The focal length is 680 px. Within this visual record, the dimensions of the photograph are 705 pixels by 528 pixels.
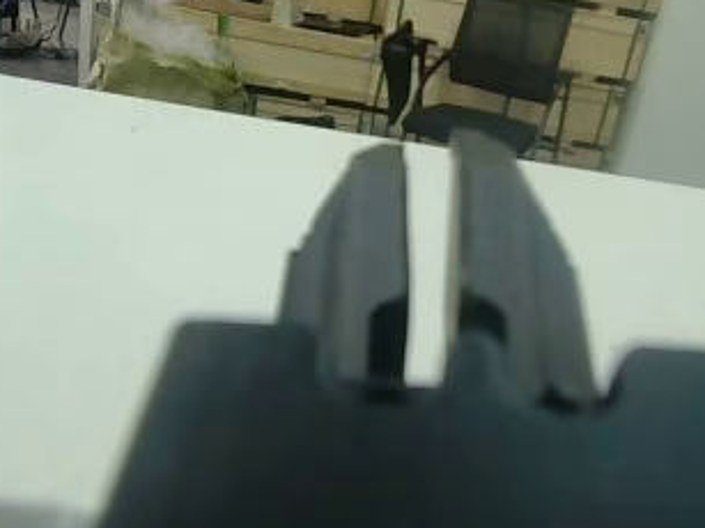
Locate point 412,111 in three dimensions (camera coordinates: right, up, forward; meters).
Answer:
(0.228, 0.586, 2.551)

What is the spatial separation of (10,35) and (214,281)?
3.969m

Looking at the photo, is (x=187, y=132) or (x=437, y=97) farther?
(x=437, y=97)

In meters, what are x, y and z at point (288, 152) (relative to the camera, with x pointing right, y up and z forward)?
(-0.054, 0.094, 0.570)

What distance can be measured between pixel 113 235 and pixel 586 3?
2.609 m

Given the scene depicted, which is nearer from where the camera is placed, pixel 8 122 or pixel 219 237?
pixel 219 237

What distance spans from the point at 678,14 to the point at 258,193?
2.459 m

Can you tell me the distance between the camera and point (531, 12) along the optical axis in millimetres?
2438

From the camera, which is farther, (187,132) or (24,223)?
(187,132)

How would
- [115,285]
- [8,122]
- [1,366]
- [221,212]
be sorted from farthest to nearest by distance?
[8,122]
[221,212]
[115,285]
[1,366]

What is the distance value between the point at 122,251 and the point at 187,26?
2193mm

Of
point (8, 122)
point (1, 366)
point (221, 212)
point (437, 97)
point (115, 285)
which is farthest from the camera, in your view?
point (437, 97)

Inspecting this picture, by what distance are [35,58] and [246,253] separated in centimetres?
375.4

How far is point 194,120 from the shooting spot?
61.1cm

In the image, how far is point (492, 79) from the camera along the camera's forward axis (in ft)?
8.380

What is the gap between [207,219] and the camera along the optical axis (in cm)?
42.6

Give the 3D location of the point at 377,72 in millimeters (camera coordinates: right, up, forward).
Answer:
(100, 775, 2685)

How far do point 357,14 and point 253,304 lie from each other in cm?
258.5

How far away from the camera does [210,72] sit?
7.691 feet

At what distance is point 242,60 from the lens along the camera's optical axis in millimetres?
2736

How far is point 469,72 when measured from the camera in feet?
8.422

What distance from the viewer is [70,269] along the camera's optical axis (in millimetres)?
351

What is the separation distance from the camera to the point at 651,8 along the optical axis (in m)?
2.536
